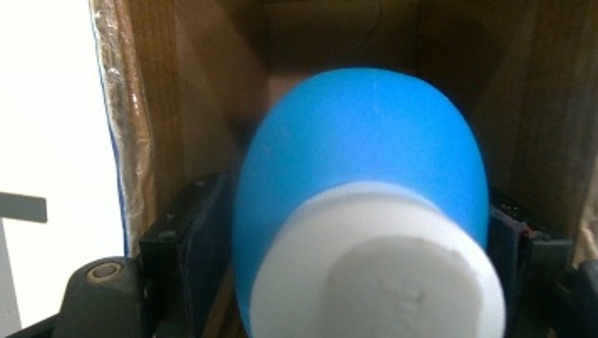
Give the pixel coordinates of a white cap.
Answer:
(364, 225)

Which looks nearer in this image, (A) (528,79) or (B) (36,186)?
(A) (528,79)

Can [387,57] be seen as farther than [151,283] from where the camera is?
Yes

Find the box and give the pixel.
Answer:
(186, 99)

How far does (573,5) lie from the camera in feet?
0.251

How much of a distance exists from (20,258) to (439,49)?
1.116 feet

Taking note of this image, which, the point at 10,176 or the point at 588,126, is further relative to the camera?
the point at 10,176

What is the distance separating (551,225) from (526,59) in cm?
4.8

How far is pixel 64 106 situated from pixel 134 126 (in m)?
0.226

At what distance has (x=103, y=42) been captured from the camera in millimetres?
69

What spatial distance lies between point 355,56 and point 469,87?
115 millimetres

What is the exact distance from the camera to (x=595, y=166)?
0.064 m

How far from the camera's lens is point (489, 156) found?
9.6 cm

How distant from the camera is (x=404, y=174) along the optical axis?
0.071 meters

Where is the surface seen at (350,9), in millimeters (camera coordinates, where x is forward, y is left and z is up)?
(215, -31, 94)

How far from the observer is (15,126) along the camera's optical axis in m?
0.264

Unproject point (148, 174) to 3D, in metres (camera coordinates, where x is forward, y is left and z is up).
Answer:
(0.076, 0.032, -0.001)

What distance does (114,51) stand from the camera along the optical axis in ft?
0.228

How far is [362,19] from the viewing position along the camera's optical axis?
21.6 centimetres
